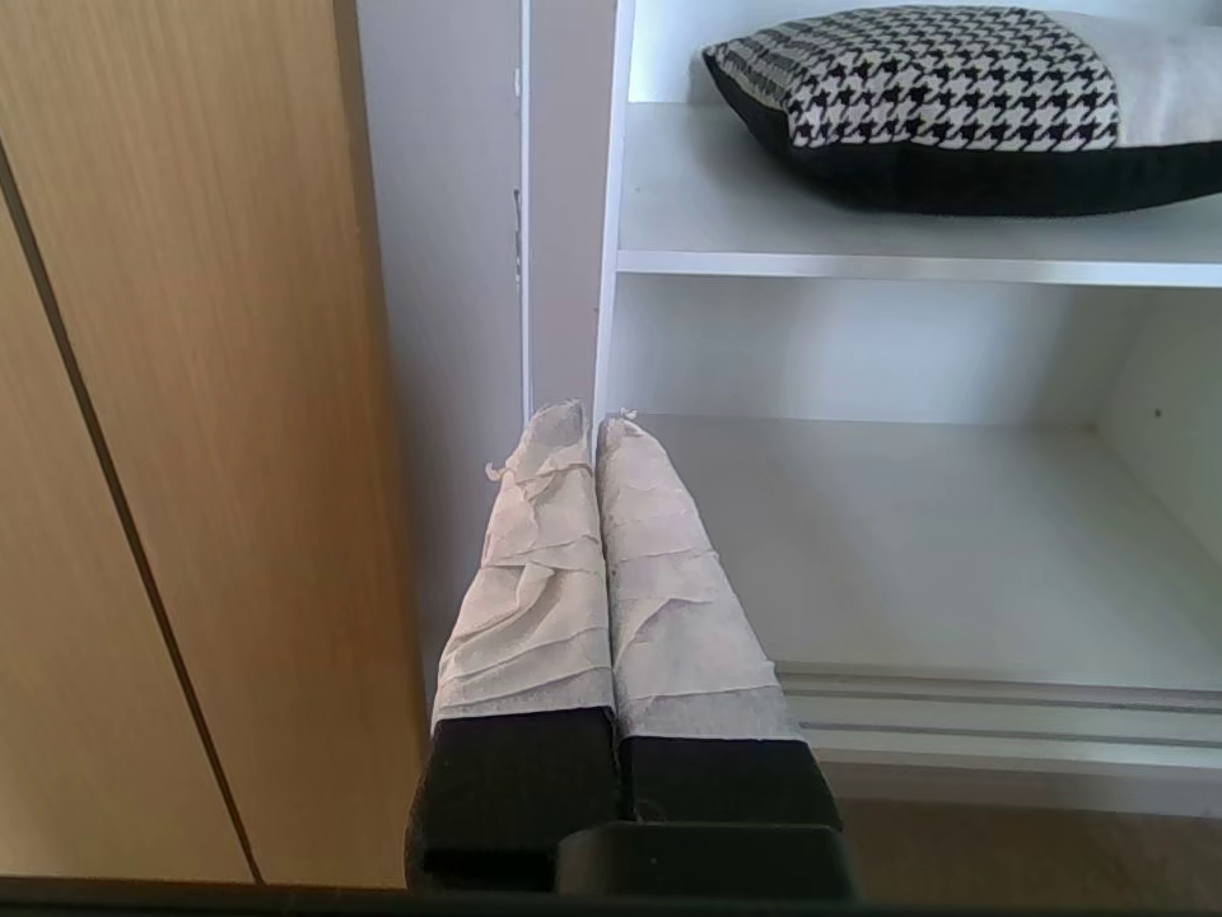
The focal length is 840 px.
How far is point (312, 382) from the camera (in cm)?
39.5
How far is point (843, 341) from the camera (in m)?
1.130
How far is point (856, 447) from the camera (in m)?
1.146
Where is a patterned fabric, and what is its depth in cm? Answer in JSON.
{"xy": [955, 78], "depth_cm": 58.3}
